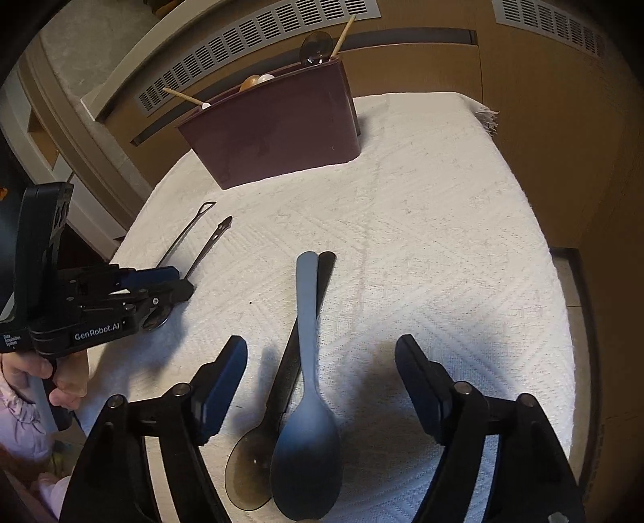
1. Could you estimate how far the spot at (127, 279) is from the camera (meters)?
It's 0.168 meters away.
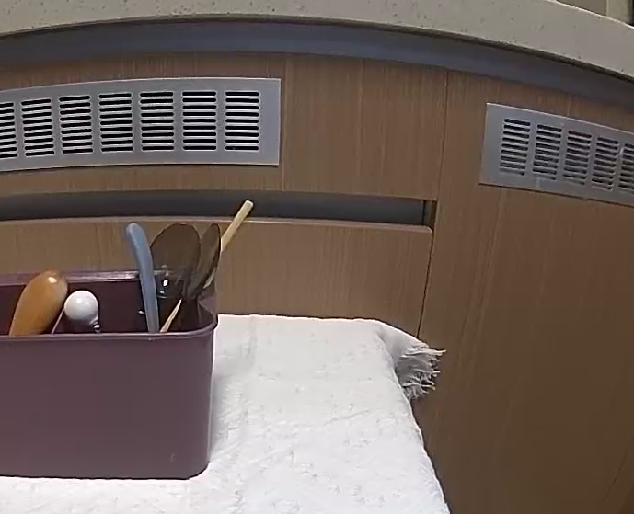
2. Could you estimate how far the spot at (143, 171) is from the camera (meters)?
It's 0.495 meters away.
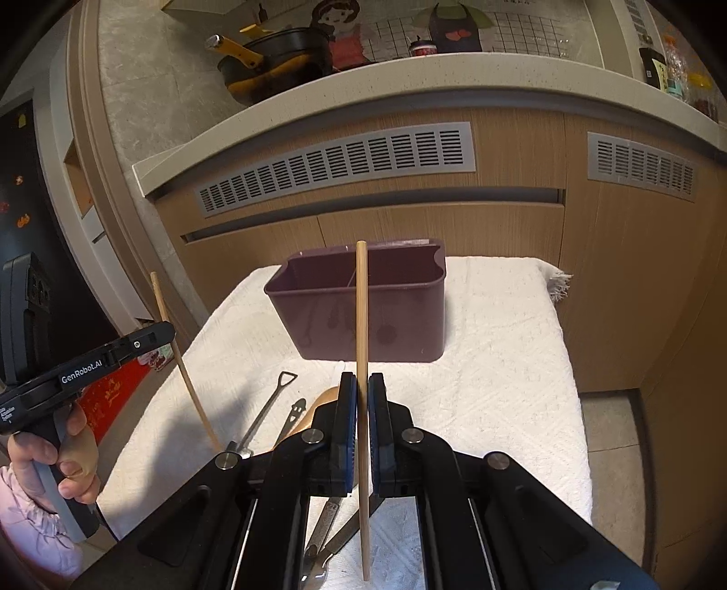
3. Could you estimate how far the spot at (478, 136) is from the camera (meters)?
It's 0.327 meters away.
